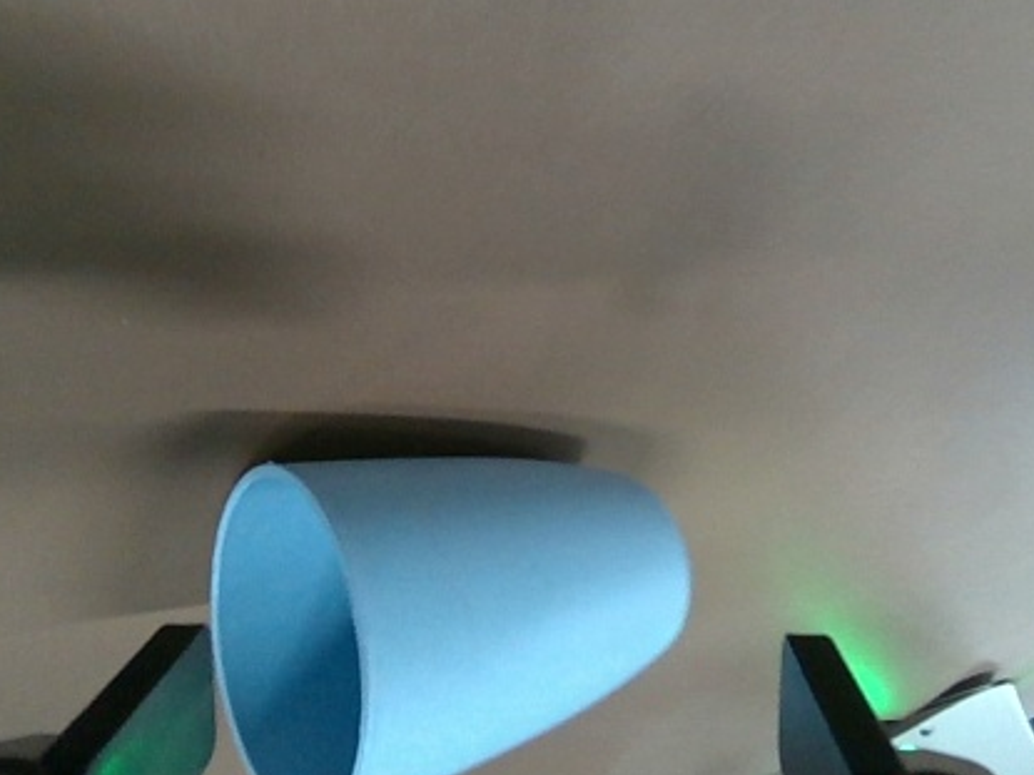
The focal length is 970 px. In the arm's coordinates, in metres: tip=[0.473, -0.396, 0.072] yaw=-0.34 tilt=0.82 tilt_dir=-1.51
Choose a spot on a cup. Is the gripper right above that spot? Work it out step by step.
Cup: at (439, 634)
Going straight down, the gripper lands at: (368, 360)
Offset right in the picture ≈ -0.005 m (as if seen from straight overhead; perspective puts the point's pixel right of the landing spot)
Offset up in the picture ≈ -0.012 m
Picture right, in the arm's axes = (cos(yaw), sin(yaw)) = (cos(-0.34), sin(-0.34)) = (0.943, -0.333)
Picture up, in the arm's axes = (-sin(yaw), cos(yaw)) = (0.333, 0.943)
Move = offset right · picture right + offset up · picture up = -0.005 · (0.943, -0.333) + (-0.012) · (0.333, 0.943) = (-0.009, -0.010) m
Target = tip + move = (0.473, -0.396) + (-0.009, -0.010) = (0.464, -0.406) m
Length of the move = √((-0.009)² + (-0.010)²) = 0.013 m
Lined up (within 0.02 m)? 0.013 < 0.02, so yes
